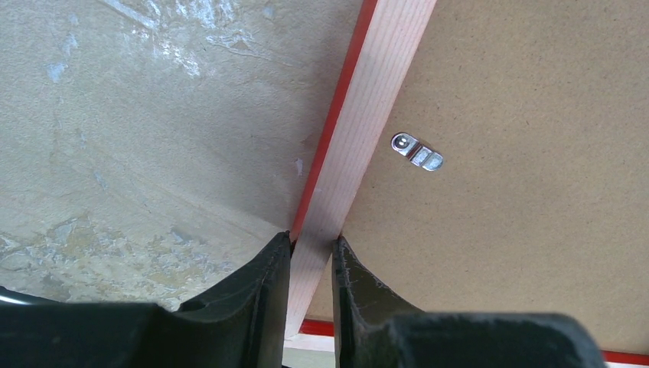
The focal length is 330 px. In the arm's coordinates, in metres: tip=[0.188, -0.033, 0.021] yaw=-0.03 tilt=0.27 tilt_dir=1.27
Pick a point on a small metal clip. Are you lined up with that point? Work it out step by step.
Small metal clip: at (422, 156)
Going straight down, the gripper lands at: (311, 240)
Offset right in the image ≈ 0.044 m
Offset up in the image ≈ 0.042 m
Image right, in the arm's axes = (cos(yaw), sin(yaw)) = (cos(-0.03), sin(-0.03)) = (1.000, -0.030)
Image up, in the arm's axes = (-sin(yaw), cos(yaw)) = (0.030, 1.000)
Move = offset right · image right + offset up · image up = 0.044 · (1.000, -0.030) + 0.042 · (0.030, 1.000) = (0.045, 0.041) m
New position = tip + move = (0.188, -0.033) + (0.045, 0.041) = (0.233, 0.008) m
Distance to move = √(0.045² + 0.041²) = 0.061 m
Lined up (within 0.02 m)? 0.061 ≥ 0.02, so no
